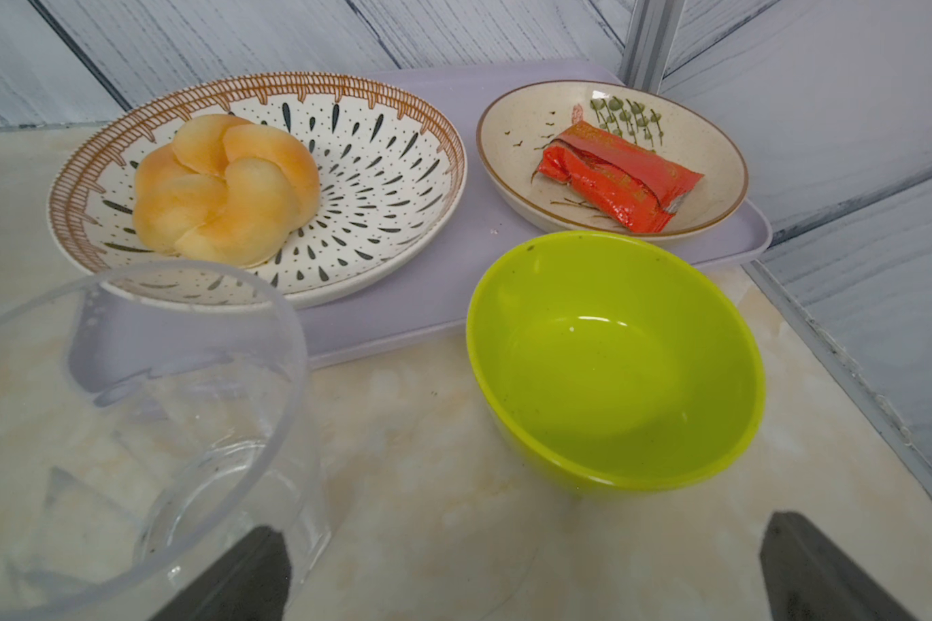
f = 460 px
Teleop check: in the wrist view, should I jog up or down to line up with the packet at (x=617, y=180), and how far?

Up by 0.8 centimetres.

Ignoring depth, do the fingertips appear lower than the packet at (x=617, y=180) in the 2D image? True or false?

True.

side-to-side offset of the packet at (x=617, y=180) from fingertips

Right by 6.8 centimetres.

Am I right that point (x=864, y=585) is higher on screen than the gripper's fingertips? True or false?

False.

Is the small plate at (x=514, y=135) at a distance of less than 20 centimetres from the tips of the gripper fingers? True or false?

False.

